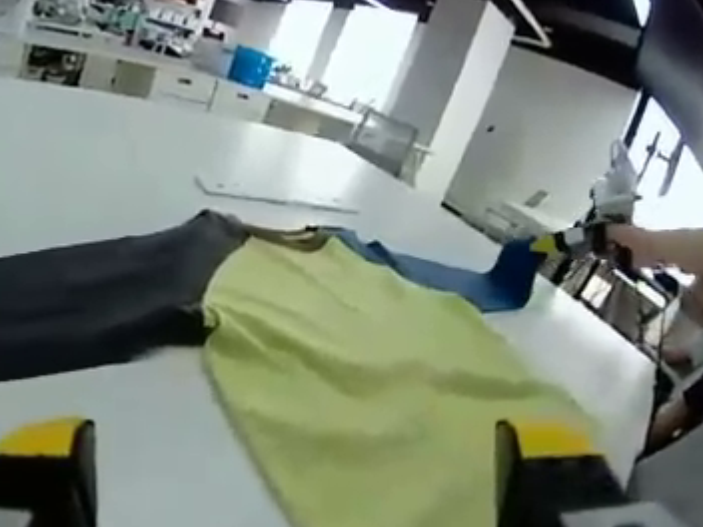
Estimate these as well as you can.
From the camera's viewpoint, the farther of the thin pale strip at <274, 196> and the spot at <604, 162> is the spot at <604, 162>.
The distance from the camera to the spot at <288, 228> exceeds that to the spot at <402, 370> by 8 in.
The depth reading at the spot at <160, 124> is 30 in.
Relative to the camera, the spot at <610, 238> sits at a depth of 22 in.
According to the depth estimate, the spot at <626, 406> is 19 in from the camera.
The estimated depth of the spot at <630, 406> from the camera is 19 in.
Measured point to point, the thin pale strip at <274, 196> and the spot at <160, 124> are 14 in apart.
